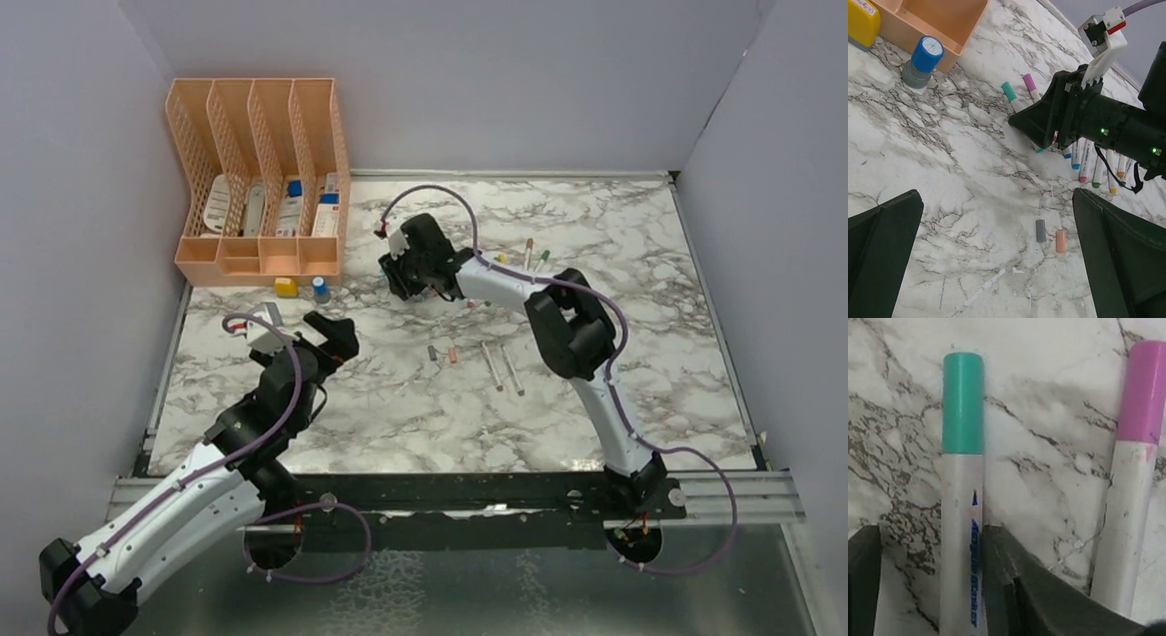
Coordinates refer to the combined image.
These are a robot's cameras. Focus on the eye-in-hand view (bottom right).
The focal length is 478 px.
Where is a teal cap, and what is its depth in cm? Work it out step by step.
Position in the image: (963, 402)
Edges: (962, 352), (962, 454)
Size in pixels = 454 - 352 = 102 px
Actual size: about 3.0 cm
Distance = focal length * actual size / size in pixels = 478 * 3.0 / 102 = 14.1 cm
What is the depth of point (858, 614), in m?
0.106
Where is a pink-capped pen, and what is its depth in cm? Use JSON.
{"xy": [1130, 522], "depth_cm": 14.2}
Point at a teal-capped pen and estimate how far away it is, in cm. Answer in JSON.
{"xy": [961, 595], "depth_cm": 14.8}
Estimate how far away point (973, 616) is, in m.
0.149
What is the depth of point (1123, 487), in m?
0.143
